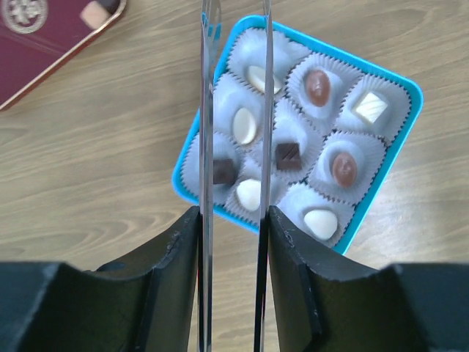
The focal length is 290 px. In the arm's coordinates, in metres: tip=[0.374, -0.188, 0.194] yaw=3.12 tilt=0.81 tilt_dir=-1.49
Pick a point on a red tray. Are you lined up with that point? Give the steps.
Red tray: at (44, 51)
Going straight down, the gripper lands at: (250, 179)
Error right in the image ≈ -0.247 m
Error up in the image ≈ 0.152 m
Image right, in the arm's axes = (cos(yaw), sin(yaw)) = (cos(3.12), sin(3.12)) = (-1.000, 0.022)
Image up, in the arm's axes = (-sin(yaw), cos(yaw)) = (-0.022, -1.000)
Move = error right * image right + error up * image up = -0.247 * (-1.000, 0.022) + 0.152 * (-0.022, -1.000) = (0.244, -0.157) m
New position = tip + move = (0.374, -0.188) + (0.244, -0.157) = (0.618, -0.345) m
Distance to move = sqrt(0.244^2 + (-0.157)^2) = 0.290 m
Lined up (within 0.02 m)? 0.290 >= 0.02, so no
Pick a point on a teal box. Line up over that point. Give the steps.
Teal box: at (399, 89)
Going straight down, the gripper lands at: (250, 179)
Error right in the image ≈ 0.139 m
Error up in the image ≈ 0.086 m
Image right, in the arm's axes = (cos(yaw), sin(yaw)) = (cos(3.12), sin(3.12)) = (-1.000, 0.022)
Image up, in the arm's axes = (-sin(yaw), cos(yaw)) = (-0.022, -1.000)
Move = error right * image right + error up * image up = 0.139 * (-1.000, 0.022) + 0.086 * (-0.022, -1.000) = (-0.141, -0.083) m
New position = tip + move = (0.374, -0.188) + (-0.141, -0.083) = (0.233, -0.271) m
Distance to move = sqrt((-0.141)^2 + (-0.083)^2) = 0.164 m
Lined up before moving (within 0.02 m)? 0.164 >= 0.02, so no
